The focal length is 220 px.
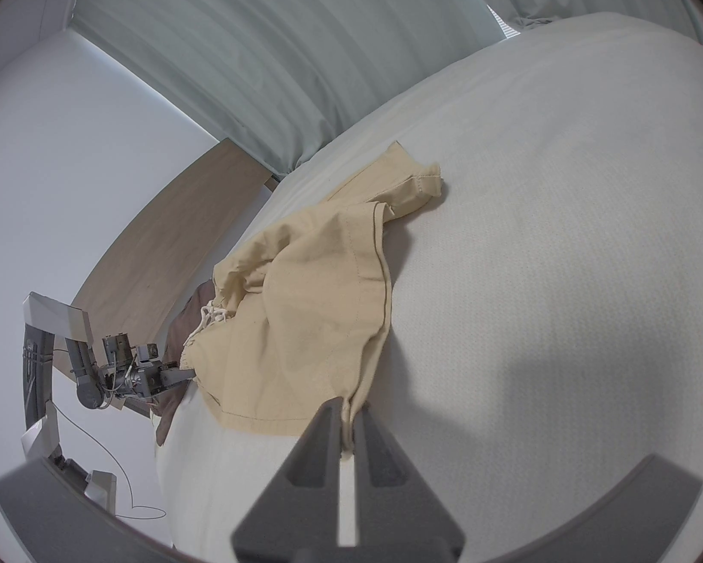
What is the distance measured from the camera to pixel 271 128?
107.5 centimetres

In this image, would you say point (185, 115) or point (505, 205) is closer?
point (505, 205)

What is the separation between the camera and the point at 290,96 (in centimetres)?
90.5

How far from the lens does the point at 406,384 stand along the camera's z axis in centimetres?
11.4

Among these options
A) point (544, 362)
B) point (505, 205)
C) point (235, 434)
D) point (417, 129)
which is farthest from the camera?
point (417, 129)

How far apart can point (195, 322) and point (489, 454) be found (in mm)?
582

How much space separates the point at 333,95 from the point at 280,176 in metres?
0.610

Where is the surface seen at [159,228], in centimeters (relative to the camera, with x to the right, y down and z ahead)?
(-89.1, -24.9, 81.4)

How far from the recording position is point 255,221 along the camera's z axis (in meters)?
0.952

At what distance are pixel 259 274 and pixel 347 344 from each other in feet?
0.658

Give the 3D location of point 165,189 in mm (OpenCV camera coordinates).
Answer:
(-931, -467, 856)

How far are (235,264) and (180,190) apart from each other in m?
1.058

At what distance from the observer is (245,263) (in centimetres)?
27.0

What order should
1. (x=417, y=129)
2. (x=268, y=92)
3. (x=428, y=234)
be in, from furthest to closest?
(x=268, y=92)
(x=417, y=129)
(x=428, y=234)

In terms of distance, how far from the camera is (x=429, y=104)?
15.65 inches

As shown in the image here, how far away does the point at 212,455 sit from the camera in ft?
0.630

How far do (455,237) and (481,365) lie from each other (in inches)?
3.54

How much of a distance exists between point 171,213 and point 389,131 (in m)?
1.043

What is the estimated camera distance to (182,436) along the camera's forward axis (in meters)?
0.268

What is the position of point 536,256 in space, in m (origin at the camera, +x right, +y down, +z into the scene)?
(0.100, -0.014, 0.100)

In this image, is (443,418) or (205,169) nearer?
(443,418)

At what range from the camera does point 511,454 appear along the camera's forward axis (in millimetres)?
62

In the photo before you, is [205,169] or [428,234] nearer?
[428,234]
